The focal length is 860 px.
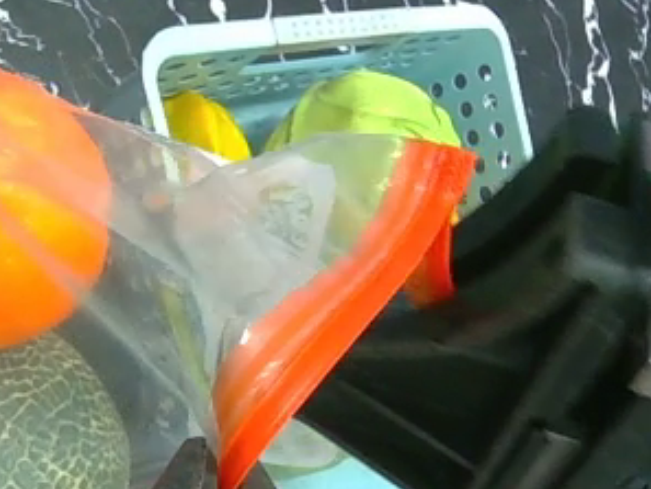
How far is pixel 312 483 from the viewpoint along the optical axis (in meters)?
0.435

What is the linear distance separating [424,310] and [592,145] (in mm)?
53

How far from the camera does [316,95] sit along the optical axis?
1.319ft

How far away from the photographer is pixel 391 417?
0.229 m

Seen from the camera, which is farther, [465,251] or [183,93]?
[183,93]

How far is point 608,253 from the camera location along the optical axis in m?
0.176

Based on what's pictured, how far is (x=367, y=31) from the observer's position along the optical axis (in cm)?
39.0

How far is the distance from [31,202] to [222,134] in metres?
0.185

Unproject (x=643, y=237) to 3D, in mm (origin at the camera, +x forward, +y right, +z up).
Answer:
(181, 63, 1)

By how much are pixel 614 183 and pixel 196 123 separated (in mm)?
206

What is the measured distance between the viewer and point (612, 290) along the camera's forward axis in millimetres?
175

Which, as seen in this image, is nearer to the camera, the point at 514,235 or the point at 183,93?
the point at 514,235

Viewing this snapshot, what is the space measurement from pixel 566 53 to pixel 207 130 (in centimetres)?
34.4

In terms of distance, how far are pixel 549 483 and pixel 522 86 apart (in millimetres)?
415

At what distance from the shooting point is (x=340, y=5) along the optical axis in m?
0.499

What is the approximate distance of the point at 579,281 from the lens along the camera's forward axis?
0.576 feet

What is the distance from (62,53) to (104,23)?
0.028 metres

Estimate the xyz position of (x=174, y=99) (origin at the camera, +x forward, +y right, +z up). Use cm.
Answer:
(37.8, -6.6, 6.2)

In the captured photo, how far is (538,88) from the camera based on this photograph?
0.599 metres

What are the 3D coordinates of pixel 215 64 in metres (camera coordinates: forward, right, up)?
(0.356, -0.045, 0.072)
